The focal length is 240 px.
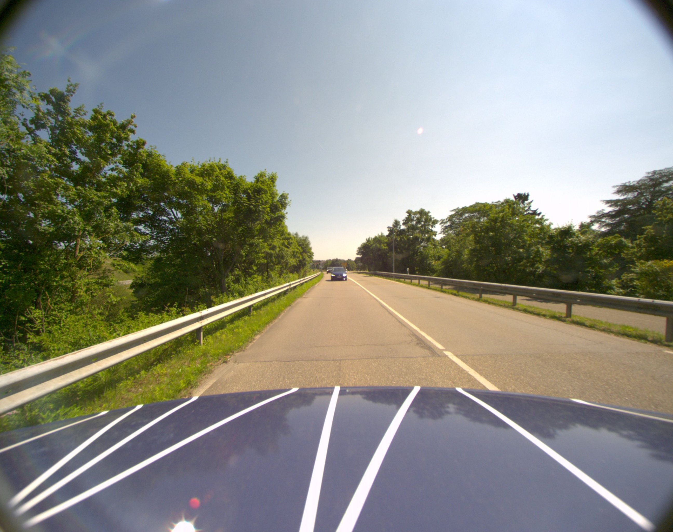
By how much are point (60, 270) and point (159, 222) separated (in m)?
8.32

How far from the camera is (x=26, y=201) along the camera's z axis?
19.5 feet

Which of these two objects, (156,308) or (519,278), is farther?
(519,278)

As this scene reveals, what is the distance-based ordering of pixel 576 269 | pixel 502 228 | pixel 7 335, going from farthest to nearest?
pixel 502 228
pixel 576 269
pixel 7 335

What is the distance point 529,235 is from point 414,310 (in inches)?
559

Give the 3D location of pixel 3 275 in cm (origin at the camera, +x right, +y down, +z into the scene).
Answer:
(-836, 17, 590)

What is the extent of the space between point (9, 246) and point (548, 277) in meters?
21.4

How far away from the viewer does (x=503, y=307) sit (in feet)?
27.8

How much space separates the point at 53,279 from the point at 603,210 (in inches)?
2843

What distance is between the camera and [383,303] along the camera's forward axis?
1009 centimetres

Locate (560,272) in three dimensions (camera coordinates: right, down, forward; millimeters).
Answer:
(11870, 205, 12621)

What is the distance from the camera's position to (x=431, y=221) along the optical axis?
38229 mm

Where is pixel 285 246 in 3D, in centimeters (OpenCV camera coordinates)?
(-626, -259, 2815)

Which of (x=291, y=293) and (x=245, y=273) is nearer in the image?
(x=291, y=293)

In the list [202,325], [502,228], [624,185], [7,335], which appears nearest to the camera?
[202,325]

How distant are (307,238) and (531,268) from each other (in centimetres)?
4361

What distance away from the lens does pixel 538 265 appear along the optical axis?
1361cm

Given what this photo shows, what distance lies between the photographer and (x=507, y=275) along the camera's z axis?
17.3m

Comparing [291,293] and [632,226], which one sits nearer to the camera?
[291,293]

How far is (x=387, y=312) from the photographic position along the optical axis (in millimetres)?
8262

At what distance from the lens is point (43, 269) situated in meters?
6.43

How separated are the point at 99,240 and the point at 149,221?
6426 millimetres

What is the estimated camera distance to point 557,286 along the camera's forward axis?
12.3m
